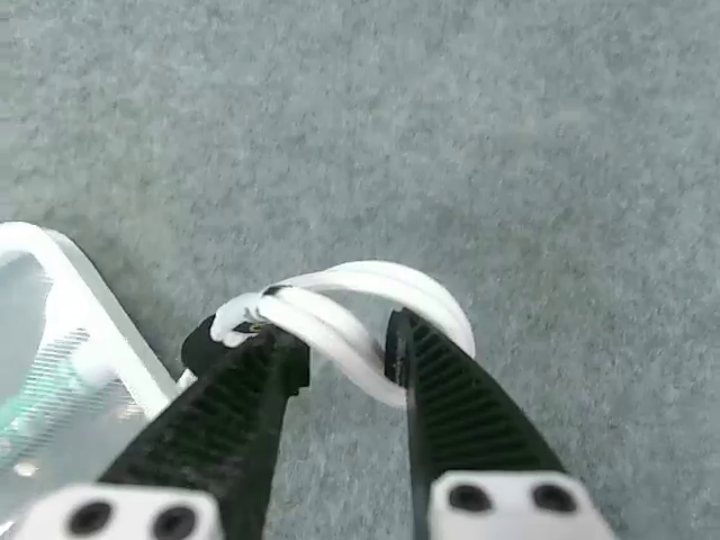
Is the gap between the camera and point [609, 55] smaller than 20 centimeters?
No.
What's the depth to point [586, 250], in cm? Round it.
Estimated at 26 centimeters.
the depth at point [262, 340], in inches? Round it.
Close to 5 inches.
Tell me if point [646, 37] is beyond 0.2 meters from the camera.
Yes.
